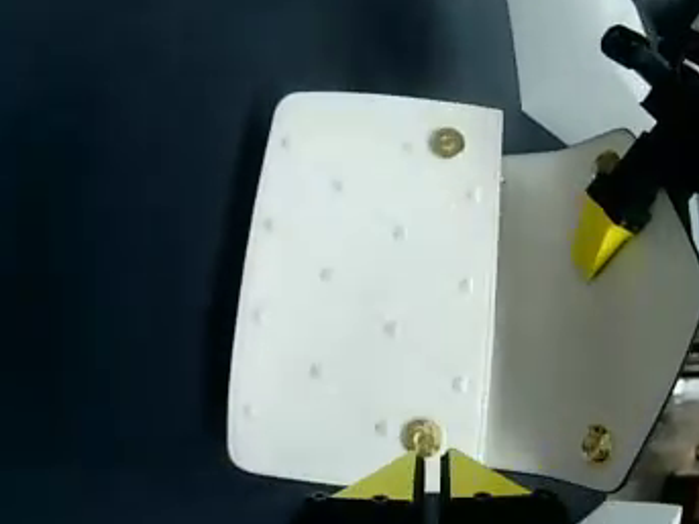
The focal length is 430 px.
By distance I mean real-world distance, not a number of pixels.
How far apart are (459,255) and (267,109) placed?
0.562 feet

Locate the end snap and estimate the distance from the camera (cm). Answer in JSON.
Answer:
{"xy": [424, 435], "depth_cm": 16.9}

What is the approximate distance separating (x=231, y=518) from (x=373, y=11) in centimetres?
41.2

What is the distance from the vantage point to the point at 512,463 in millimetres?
210

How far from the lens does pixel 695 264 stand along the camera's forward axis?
0.481 ft

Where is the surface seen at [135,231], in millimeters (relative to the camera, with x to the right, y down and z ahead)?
(-119, -18, 217)

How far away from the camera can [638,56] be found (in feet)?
0.401

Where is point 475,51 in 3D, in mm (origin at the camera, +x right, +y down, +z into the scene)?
(136, -247, 444)

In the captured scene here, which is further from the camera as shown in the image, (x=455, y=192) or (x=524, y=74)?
(x=524, y=74)

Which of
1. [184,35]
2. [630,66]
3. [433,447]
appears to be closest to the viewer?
[630,66]

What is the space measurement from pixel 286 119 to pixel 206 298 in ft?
0.354

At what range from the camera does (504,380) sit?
22.4 centimetres

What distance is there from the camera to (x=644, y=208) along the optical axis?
6.61 inches

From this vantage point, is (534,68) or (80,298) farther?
(534,68)

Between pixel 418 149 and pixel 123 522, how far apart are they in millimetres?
252

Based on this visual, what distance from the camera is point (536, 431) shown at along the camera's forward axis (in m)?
0.205

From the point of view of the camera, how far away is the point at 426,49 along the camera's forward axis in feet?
1.278

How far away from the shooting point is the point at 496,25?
48.7 cm
